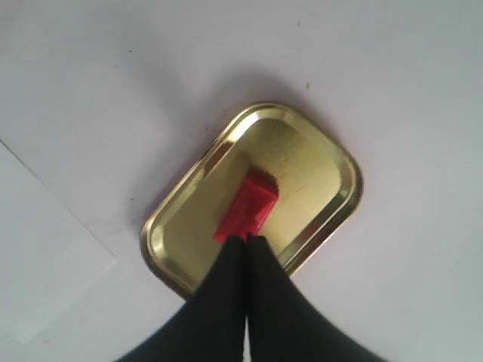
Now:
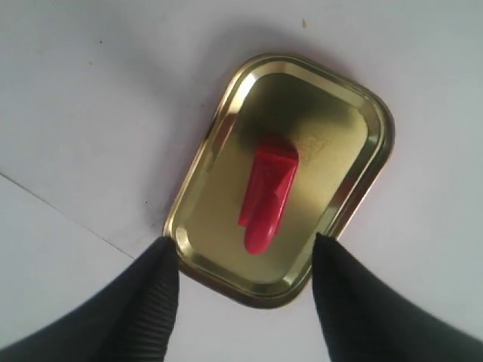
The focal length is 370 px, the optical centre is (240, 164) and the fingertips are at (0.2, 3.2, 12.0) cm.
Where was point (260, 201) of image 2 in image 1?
[240, 222]
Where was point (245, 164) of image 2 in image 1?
[231, 188]
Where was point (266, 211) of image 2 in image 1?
[243, 232]
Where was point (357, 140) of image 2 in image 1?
[330, 191]
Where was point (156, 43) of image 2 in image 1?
[179, 66]
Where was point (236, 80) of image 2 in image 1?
[241, 115]
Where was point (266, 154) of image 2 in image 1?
[251, 184]
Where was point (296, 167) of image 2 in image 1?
[275, 201]
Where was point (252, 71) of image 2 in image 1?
[256, 111]
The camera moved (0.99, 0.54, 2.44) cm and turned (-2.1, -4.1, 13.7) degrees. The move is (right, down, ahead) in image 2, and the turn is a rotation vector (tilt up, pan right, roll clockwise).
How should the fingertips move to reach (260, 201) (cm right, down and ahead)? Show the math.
Same point in image 1: (240, 222)
Lens distortion: small
Corrected for the turn = (240, 222) rotated by (2.1, 4.1, -13.7) degrees = (278, 204)
Shift in x = 278 - 260 = 18 px
Pixels from centre = 278 - 240 = 38 px
Depth = (focal length × move right - pixels from centre × move ahead) / shift = (370 × 0.99 - 38 × 2.44) / 18 = (366.3 - 92.72) / 18 = 273.58 / 18 = 15.2 cm
Right of the camera = (x - centre x) × depth / focal length = (260 - 240) × 15.2 / 370 = 0.8 cm
Down from the camera = (y - centre y) × depth / focal length = (201 - 164) × 15.2 / 370 = 1.5 cm
From the fingertips = (right, down, depth) - fingertips = (0.8, 1.5, 15.2) - (0.2, 3.2, 12.0) = (0.6, -1.7, 3.2) cm
Would the fingertips close on that exact spot? no
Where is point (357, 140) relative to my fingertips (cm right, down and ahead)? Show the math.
Same point in image 1: (330, 191)
Lens distortion: small
Corrected for the turn = (330, 191) rotated by (2.1, 4.1, -13.7) degrees = (361, 152)
Shift in y = 152 - 140 = 12 px
Pixels from centre = 152 - 164 = -12 px
Depth = (focal length × move down - pixels from centre × move ahead) / shift = (370 × 0.54 - (-12) × 2.44) / 12 = (199.8 - (-29.28)) / 12 = 229.08 / 12 = 19.1 cm
Right of the camera = (x - centre x) × depth / focal length = (357 - 240) × 19.1 / 370 = 6.0 cm
Down from the camera = (y - centre y) × depth / focal length = (140 - 164) × 19.1 / 370 = -1.2 cm
From the fingertips = (right, down, depth) - fingertips = (6.0, -1.2, 19.1) - (0.2, 3.2, 12.0) = (5.8, -4.4, 7.1) cm
Would the fingertips close on that exact spot? no
